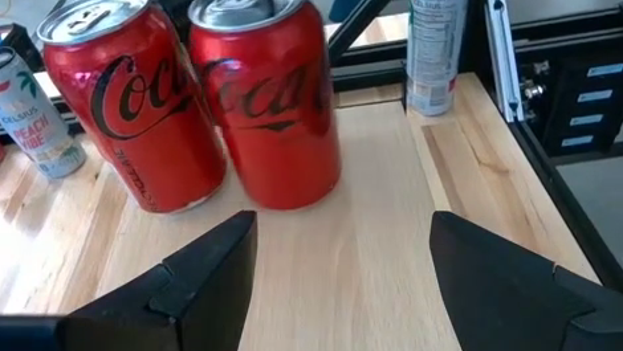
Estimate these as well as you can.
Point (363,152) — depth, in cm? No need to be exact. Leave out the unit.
29
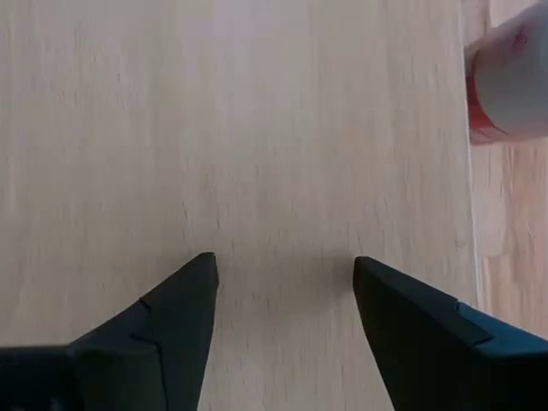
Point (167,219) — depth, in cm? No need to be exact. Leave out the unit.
11
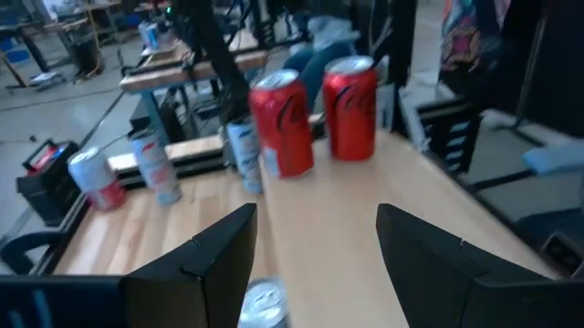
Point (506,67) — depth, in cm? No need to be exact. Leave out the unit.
227
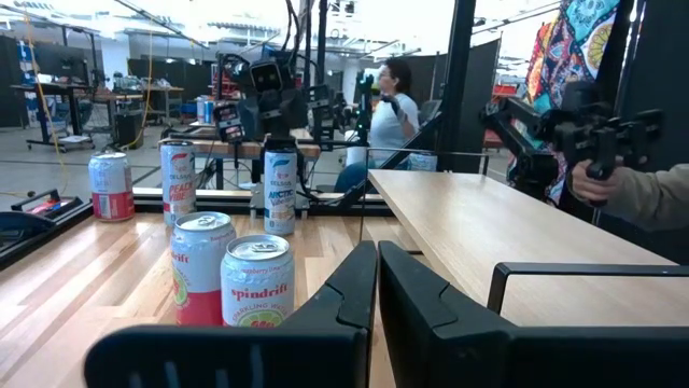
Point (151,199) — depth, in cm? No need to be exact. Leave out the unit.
74
